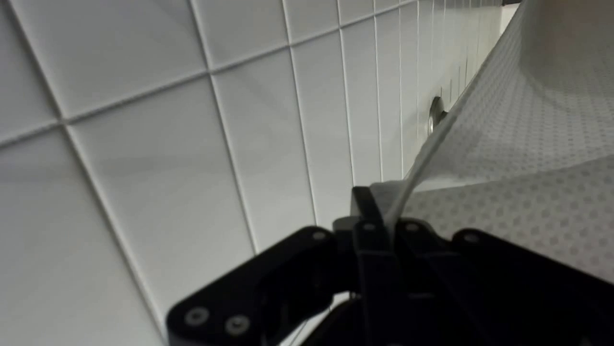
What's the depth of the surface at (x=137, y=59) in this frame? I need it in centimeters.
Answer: 16.3cm.
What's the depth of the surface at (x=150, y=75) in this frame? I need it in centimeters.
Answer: 17.0cm.
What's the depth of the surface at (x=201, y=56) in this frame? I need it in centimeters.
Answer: 19.2cm.
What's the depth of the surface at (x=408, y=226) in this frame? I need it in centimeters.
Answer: 12.7cm.
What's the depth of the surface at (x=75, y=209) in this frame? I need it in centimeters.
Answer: 15.3cm.
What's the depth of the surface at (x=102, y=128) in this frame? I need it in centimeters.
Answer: 15.6cm.
